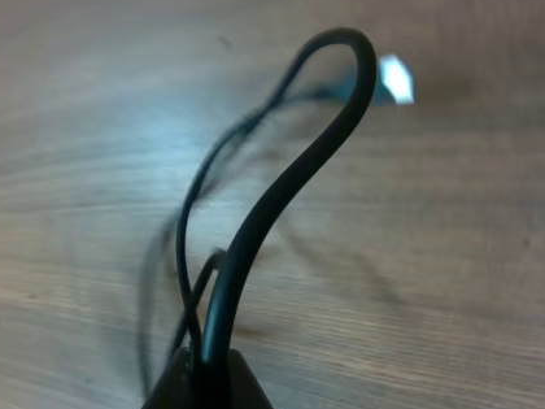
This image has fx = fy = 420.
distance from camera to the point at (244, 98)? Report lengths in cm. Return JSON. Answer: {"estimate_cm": 30.1}
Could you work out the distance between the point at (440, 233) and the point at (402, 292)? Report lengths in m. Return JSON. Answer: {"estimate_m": 0.042}
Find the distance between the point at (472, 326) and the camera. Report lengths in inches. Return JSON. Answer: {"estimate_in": 9.8}
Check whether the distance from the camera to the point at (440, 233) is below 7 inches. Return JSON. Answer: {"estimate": false}
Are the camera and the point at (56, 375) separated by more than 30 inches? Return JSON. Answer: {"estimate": false}
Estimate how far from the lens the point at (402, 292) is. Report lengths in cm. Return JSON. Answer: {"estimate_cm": 26.4}
